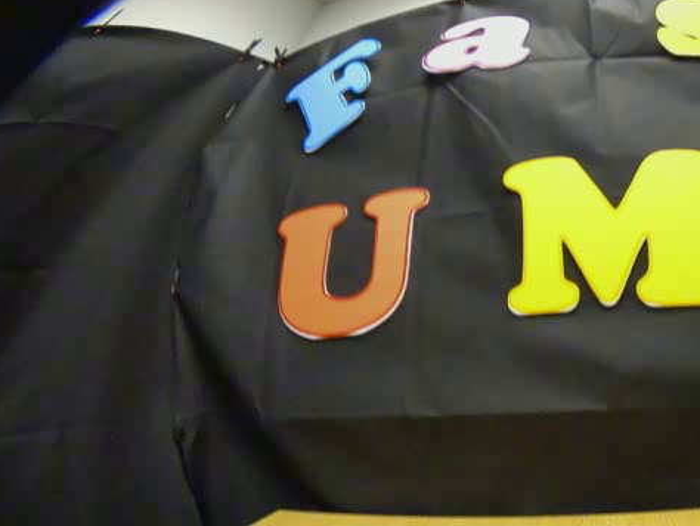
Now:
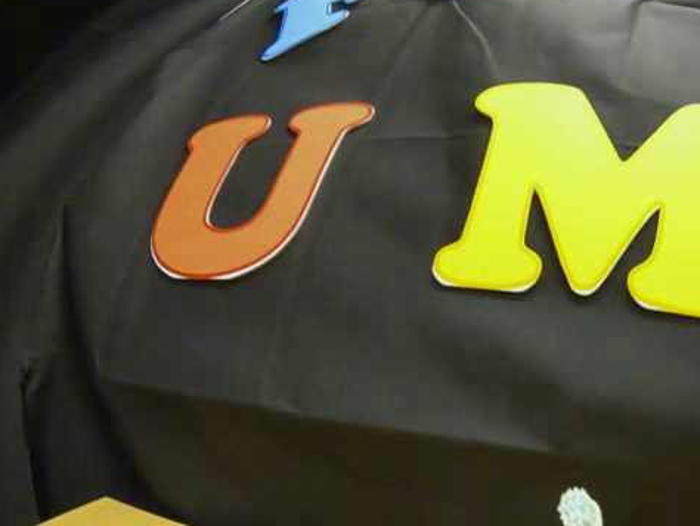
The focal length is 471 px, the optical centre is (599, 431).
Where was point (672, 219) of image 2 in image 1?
[657, 243]
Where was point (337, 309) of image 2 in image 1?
[448, 341]
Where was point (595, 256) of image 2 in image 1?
[612, 278]
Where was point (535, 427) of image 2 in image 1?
[595, 394]
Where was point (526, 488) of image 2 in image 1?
[597, 436]
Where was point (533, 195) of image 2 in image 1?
[562, 244]
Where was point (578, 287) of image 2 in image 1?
[605, 301]
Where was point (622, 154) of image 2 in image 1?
[613, 203]
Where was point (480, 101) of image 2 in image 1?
[506, 179]
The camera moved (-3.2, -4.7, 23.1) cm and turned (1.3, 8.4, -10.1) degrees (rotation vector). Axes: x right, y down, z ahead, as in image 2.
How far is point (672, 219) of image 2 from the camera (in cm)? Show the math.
Match in image 1: (657, 243)
Lens distortion: too large to triangulate
Estimated depth ≈ 42.8 cm
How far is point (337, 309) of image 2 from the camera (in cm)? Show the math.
Match in image 1: (448, 341)
Lens distortion: too large to triangulate
Estimated depth ≈ 39.5 cm
